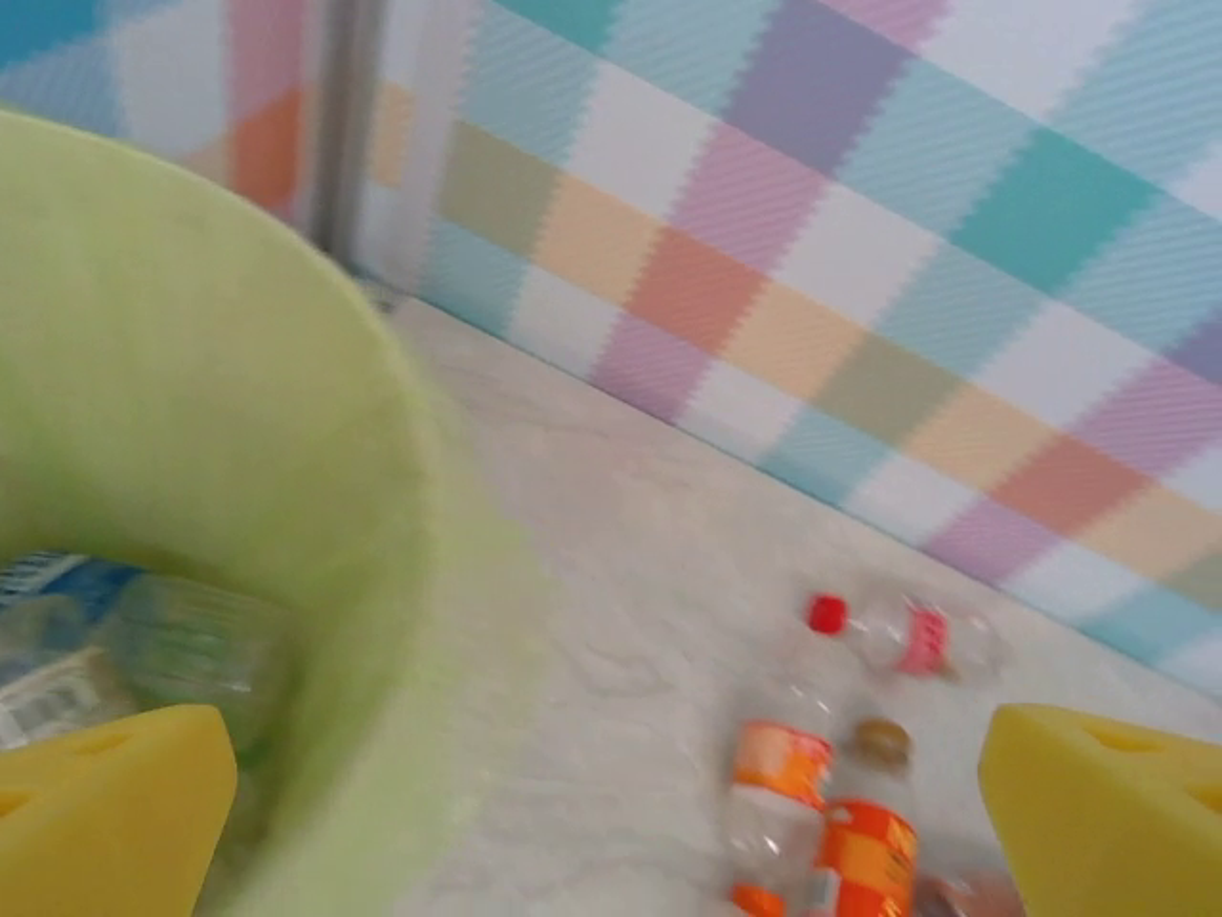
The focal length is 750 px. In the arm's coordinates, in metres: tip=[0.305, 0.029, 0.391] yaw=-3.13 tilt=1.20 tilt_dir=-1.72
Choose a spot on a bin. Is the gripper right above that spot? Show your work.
Bin: at (210, 476)
Spot straight below the gripper: below the image
Gap right in the image ≈ -0.102 m
Gap up in the image ≈ 0.174 m
Image right, in the arm's axes = (cos(yaw), sin(yaw)) = (cos(-3.13), sin(-3.13)) = (-1.000, -0.012)
Image up, in the arm's axes = (-sin(yaw), cos(yaw)) = (0.012, -1.000)
Move = gap right * image right + gap up * image up = -0.102 * (-1.000, -0.012) + 0.174 * (0.012, -1.000) = (0.104, -0.173) m
New position = tip + move = (0.305, 0.029) + (0.104, -0.173) = (0.409, -0.144) m
Distance to move = sqrt(0.104^2 + (-0.173)^2) = 0.202 m
Lined up (within 0.02 m)? 0.202 >= 0.02, so no
